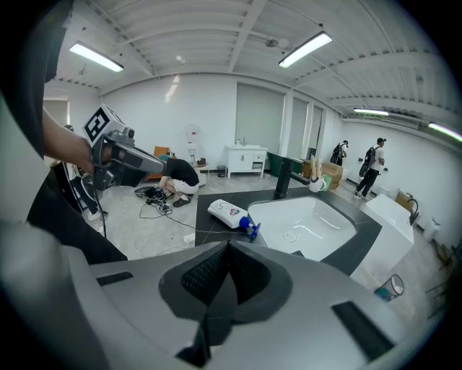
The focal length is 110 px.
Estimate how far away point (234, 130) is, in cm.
276.8
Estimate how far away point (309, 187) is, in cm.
57.5
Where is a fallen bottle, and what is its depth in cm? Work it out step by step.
Location: (227, 212)
Endpoints: (229, 227), (239, 207)
Size in pixels = √((239 − 229)² + (227 − 207)²) = 22 px
Real size ≈ 6.8 cm
Distance from the camera = focal length × real size ÷ size in pixels = 110 × 6.8 ÷ 22 = 34.0 cm
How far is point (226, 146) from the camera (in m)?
2.85
